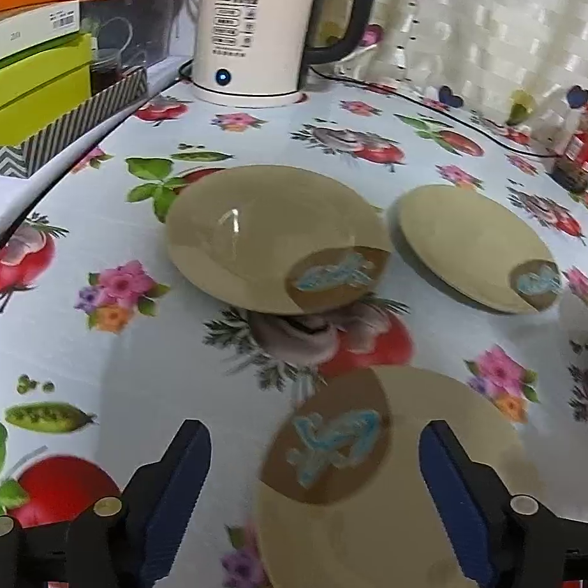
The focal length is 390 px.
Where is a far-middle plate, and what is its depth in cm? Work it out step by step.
Position in the image: (266, 237)
Edge pixels: (168, 214), (384, 264)
Size in the image = sqrt((384 - 168)^2 + (264 - 214)^2) = 222 px
True size: about 14.4 cm
Distance = focal length * true size / size in the image = 390 * 14.4 / 222 = 25.3 cm
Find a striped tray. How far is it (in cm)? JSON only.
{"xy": [21, 159], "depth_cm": 25.6}
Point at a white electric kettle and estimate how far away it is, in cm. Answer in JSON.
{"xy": [258, 41], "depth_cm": 33.7}
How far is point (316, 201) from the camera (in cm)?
28.2
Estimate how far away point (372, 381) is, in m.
0.20
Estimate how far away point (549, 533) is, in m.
0.06
